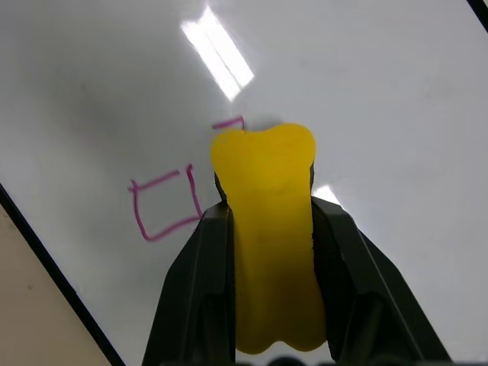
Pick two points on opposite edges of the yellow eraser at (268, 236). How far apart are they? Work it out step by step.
Actual span ≈ 5.8 cm
Edges: (262, 131), (274, 342)
Span in pixels = √((274 - 262)² + (342 - 131)²) = 211 px
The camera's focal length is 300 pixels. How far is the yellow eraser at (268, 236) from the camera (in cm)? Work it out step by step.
Depth = focal length · actual span / span in pixels = 300 · 5.8 / 211 = 8.2 cm
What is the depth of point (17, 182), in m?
0.12
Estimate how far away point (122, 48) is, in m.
0.11
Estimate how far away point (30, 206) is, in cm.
11.6
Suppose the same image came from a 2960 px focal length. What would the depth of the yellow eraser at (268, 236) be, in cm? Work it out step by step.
Depth = focal length · actual span / span in pixels = 2960 · 5.8 / 211 = 81.4 cm
